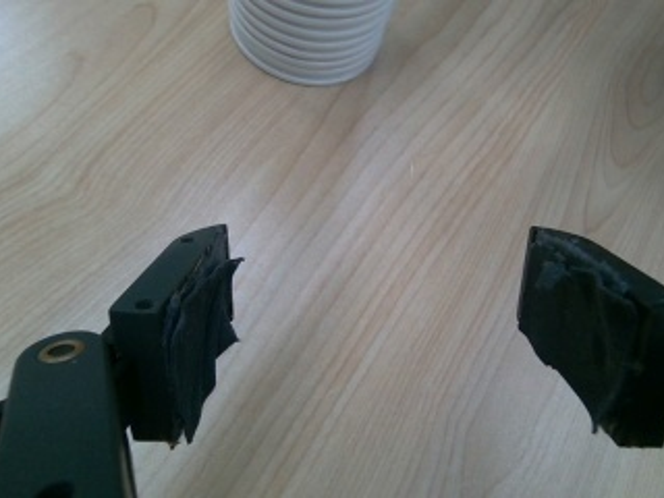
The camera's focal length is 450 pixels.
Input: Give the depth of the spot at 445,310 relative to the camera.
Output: I'd estimate 173 millimeters.
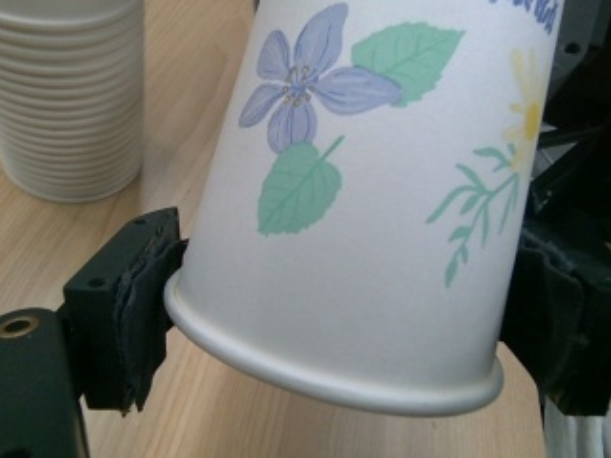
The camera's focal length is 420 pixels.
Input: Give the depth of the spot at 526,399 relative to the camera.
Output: I'd estimate 230 millimeters.
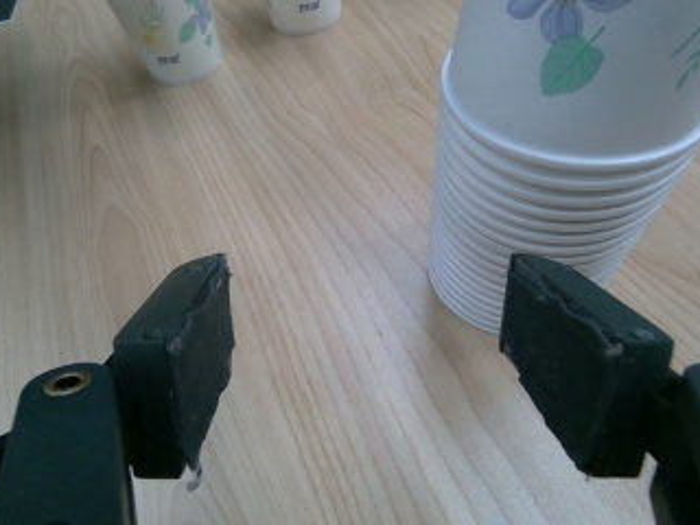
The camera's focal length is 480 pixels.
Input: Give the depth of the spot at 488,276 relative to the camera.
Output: I'd estimate 169 millimeters.
